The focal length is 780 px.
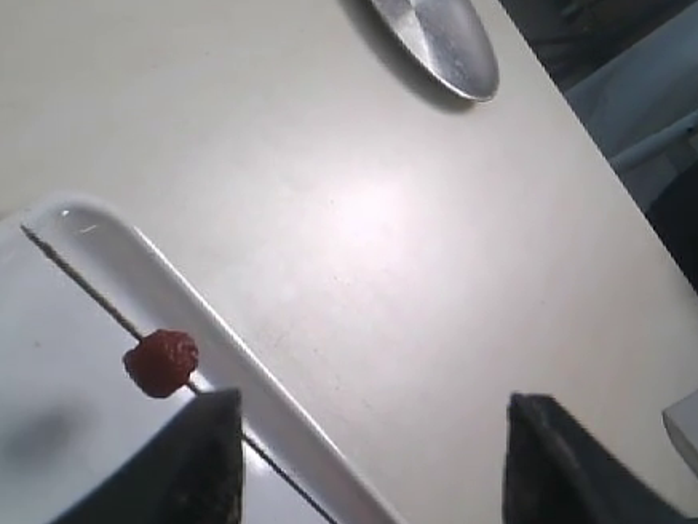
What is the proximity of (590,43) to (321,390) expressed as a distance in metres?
1.965

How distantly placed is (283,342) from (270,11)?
231 millimetres

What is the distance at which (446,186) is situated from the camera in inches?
22.09

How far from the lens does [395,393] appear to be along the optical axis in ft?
1.353

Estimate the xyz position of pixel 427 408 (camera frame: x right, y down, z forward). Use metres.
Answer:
(0.042, 0.079, 0.426)

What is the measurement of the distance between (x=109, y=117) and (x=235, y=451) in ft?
0.887

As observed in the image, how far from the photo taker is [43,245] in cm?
29.5

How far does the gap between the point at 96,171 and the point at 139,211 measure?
0.024 m

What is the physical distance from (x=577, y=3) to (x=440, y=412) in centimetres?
330.2

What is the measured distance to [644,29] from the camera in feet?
6.559

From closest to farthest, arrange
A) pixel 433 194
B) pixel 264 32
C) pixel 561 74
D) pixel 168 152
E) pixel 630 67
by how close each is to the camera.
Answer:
pixel 168 152
pixel 264 32
pixel 433 194
pixel 630 67
pixel 561 74

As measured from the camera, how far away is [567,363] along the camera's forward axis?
57.6cm

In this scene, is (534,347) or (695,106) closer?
(534,347)

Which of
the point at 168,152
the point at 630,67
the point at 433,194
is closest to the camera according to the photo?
the point at 168,152

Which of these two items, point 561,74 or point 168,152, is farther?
point 561,74

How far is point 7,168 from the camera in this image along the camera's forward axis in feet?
0.993

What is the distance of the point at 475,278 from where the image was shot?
530 millimetres

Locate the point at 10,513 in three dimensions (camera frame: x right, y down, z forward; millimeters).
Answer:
(-103, 76, 247)

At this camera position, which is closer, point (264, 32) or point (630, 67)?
point (264, 32)

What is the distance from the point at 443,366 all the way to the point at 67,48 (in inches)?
10.17

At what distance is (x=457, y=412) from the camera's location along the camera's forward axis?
1.460 ft

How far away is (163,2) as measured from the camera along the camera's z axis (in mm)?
419

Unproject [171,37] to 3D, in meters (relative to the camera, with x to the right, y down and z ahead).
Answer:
(-0.092, -0.117, 0.410)
